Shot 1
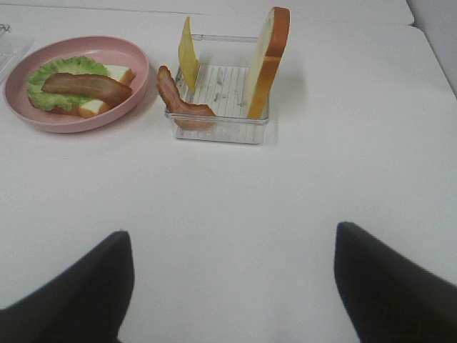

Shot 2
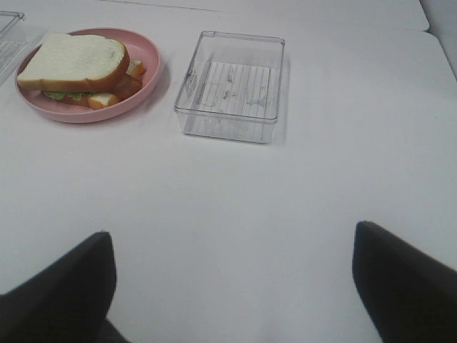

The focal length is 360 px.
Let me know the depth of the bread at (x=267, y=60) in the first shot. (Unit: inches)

16.7 inches.

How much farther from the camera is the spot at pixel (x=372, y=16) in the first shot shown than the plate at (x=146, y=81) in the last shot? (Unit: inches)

5.9 inches.

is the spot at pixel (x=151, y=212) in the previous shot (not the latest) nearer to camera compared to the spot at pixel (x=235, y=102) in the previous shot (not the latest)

Yep.

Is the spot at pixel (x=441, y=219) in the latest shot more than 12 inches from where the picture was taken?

Yep.

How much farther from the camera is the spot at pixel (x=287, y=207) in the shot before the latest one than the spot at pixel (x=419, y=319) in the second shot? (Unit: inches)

12.9 inches.

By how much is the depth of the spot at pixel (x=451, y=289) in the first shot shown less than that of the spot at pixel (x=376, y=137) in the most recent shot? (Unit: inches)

16.2 inches.

